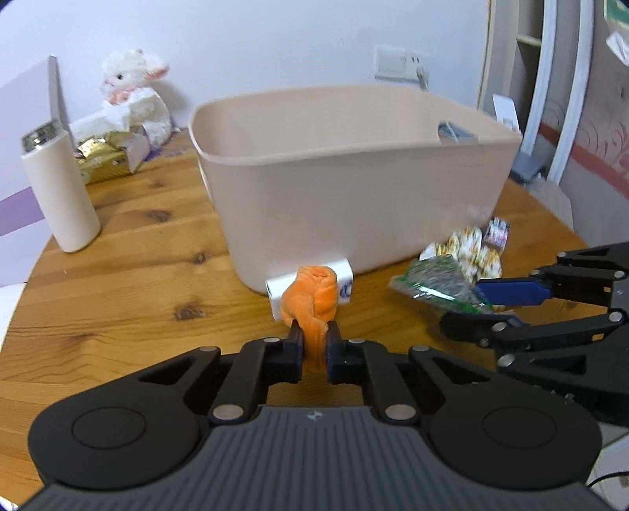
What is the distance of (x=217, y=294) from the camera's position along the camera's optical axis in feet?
0.746

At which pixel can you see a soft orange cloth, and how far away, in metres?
[313,305], 0.138 metres

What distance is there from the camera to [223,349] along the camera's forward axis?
0.190m

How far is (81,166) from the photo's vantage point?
1.227ft

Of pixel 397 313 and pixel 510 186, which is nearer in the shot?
pixel 397 313

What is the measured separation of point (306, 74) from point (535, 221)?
0.578 m

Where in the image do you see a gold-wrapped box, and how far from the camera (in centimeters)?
(104,161), 38.3 centimeters

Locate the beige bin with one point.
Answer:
(354,197)

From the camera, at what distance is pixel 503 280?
16.8 cm

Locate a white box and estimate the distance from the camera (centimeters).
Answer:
(346, 285), 20.7 centimeters

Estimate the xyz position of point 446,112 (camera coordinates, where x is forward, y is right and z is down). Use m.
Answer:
(0.313, 0.164, -0.181)

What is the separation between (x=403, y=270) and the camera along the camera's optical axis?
0.248 metres

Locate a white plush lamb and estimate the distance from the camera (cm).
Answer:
(134, 90), 41.7 cm

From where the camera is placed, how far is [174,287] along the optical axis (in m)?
0.232

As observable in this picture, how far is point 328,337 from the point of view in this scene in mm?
117

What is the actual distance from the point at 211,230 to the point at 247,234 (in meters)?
0.138

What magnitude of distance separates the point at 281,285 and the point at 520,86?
1.059 m

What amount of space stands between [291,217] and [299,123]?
0.207m

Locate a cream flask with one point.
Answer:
[59, 189]

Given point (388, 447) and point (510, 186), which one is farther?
point (510, 186)

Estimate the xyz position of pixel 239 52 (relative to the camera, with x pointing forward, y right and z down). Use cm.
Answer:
(52.4, -17.1, -45.4)

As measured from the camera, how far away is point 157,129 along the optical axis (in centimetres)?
47.8

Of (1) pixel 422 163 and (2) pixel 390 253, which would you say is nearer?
(1) pixel 422 163
